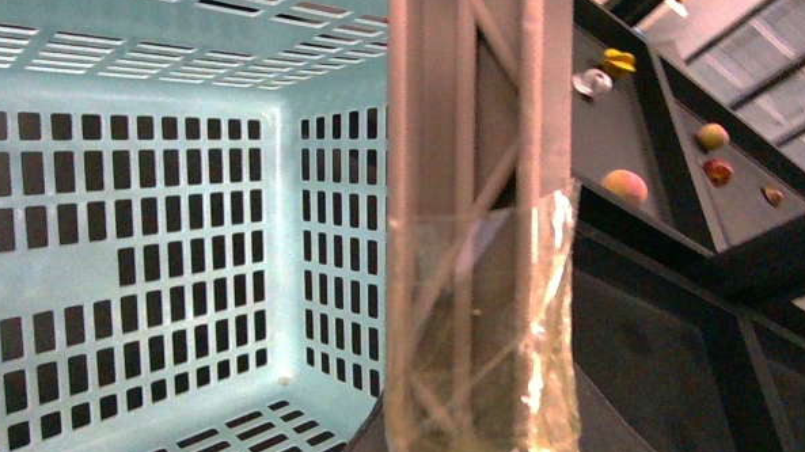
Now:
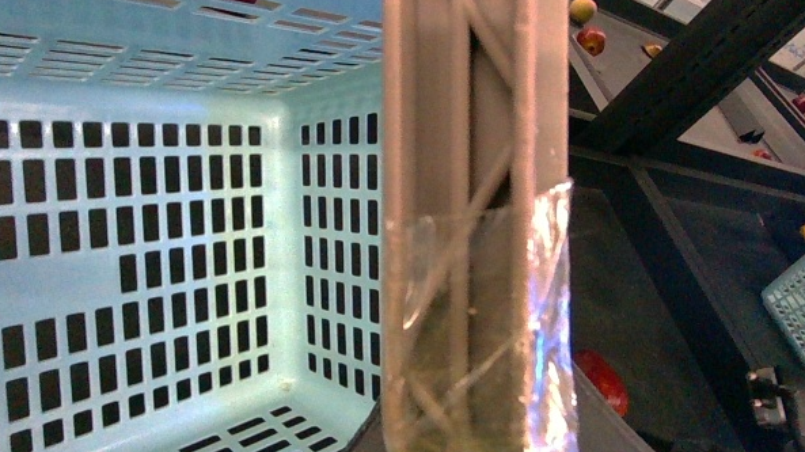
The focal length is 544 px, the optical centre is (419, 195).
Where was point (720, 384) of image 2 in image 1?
on the gripper
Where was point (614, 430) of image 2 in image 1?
on the gripper
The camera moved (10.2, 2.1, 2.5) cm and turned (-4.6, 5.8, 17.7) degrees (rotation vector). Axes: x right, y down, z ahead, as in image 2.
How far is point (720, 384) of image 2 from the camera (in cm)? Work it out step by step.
Match in image 1: it moves with the camera, so can't triangulate
Depth by eye ≈ 7.8 cm
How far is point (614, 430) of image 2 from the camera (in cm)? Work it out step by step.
Match in image 1: it moves with the camera, so can't triangulate
Depth by eye ≈ 7.2 cm
